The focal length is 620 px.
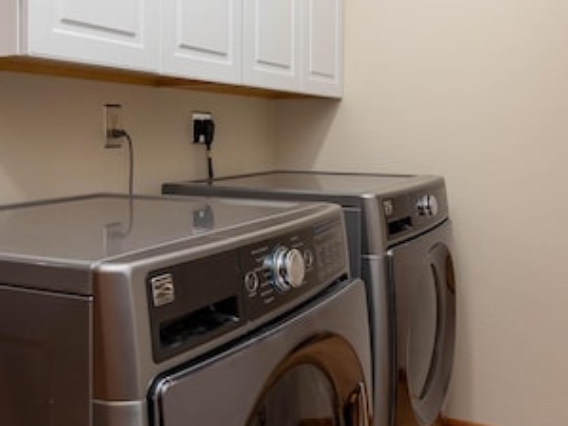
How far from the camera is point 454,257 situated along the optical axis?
2.22 metres

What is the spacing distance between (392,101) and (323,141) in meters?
0.33

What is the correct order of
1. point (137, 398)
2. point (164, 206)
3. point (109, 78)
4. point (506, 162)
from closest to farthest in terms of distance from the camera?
point (137, 398), point (164, 206), point (109, 78), point (506, 162)

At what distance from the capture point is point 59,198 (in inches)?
62.0

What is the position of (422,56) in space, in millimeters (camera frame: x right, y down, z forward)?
(515, -580, 2209)

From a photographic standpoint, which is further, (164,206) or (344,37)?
(344,37)

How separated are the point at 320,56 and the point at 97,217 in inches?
49.3

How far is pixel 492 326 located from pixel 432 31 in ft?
3.58

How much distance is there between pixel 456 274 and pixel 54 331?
170 cm

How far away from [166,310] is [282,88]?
4.40 feet

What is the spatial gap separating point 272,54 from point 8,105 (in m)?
0.76

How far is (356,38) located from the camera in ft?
7.71

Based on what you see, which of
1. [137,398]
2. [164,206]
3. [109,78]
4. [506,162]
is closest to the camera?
[137,398]

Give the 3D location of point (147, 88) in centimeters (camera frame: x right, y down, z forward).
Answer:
(-41, -38, 193)

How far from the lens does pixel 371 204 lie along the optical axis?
1.45 meters

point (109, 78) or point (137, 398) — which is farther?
point (109, 78)

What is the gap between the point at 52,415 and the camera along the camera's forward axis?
752 millimetres

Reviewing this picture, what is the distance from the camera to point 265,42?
1.86m

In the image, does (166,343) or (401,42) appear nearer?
(166,343)

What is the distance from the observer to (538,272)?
2062 millimetres

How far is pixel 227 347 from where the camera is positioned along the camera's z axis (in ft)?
2.74

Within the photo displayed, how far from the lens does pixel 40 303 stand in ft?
2.48

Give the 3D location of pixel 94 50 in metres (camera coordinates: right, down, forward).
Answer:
(-0.38, -0.34, 1.31)
